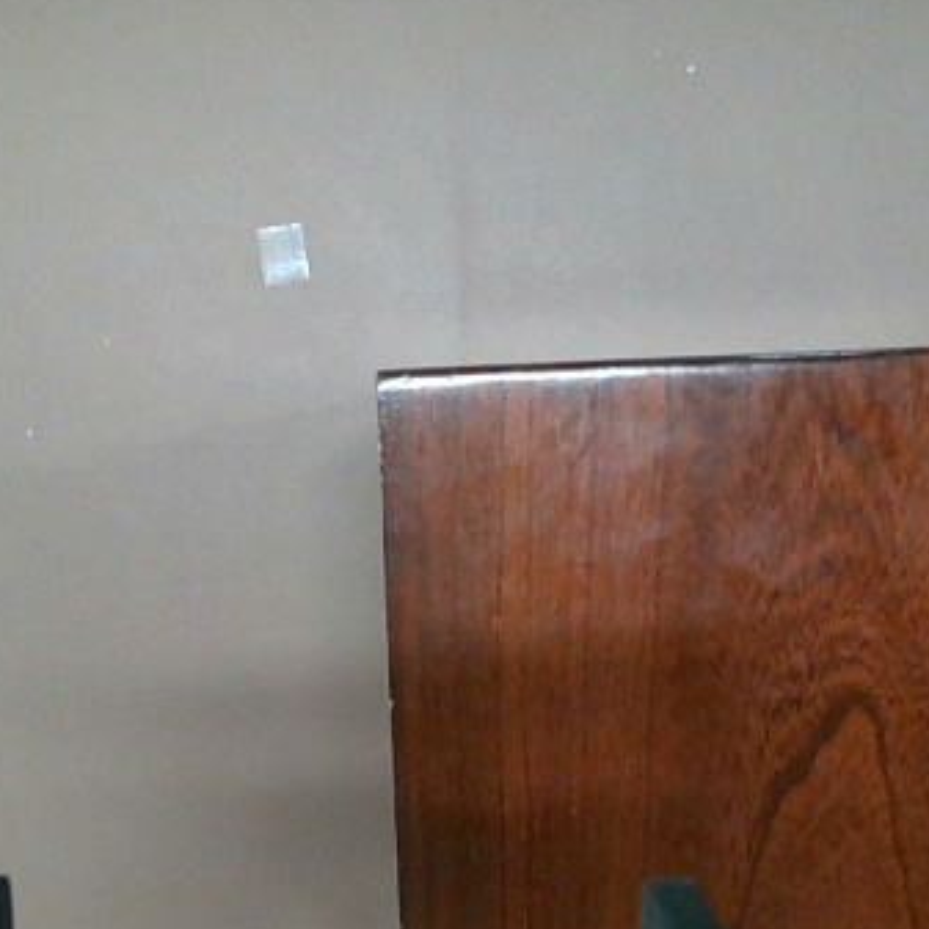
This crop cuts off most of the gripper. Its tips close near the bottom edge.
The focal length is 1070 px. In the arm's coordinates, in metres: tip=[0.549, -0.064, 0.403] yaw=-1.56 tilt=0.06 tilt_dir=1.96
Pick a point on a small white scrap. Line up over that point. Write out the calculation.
Small white scrap: pixel (282, 241)
Spot straight below the gripper: (391, 639)
Offset right in the picture ≈ -0.065 m
Offset up in the picture ≈ 0.165 m
Picture right, in the arm's axes = (cos(yaw), sin(yaw)) = (cos(-1.56), sin(-1.56)) = (0.011, -1.000)
Picture up, in the arm's axes = (-sin(yaw), cos(yaw)) = (1.000, 0.011)
Move = offset right * picture right + offset up * picture up = -0.065 * (0.011, -1.000) + 0.165 * (1.000, 0.011) = (0.164, 0.067) m
Target = tip + move = (0.549, -0.064) + (0.164, 0.067) = (0.713, 0.003) m
Distance to move = sqrt(0.164^2 + 0.067^2) = 0.177 m
Lined up before the move (within 0.02 m)? 0.177 >= 0.02, so no
